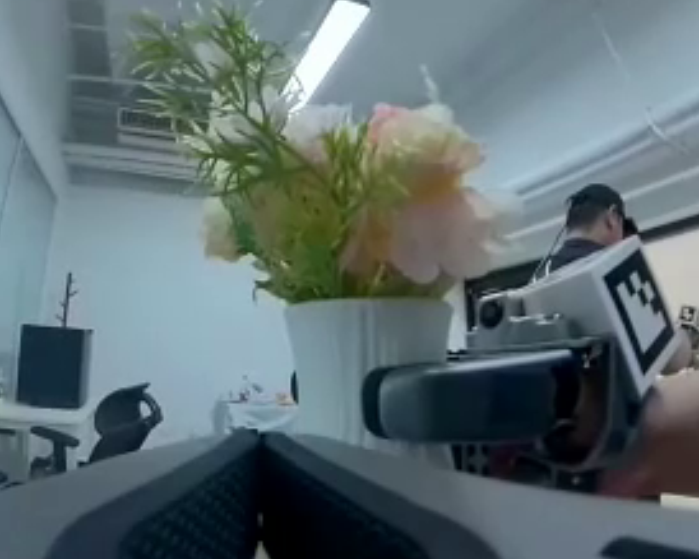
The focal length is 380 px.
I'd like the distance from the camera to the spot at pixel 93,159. 106.2 in from the camera.
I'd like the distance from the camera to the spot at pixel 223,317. 131.6 in from the camera.
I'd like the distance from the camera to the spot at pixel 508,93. 104.5 in from the camera.
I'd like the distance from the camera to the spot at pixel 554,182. 77.6 in from the camera.
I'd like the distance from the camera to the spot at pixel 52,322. 101.3 in from the camera.
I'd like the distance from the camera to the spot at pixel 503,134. 106.7 in from the camera.
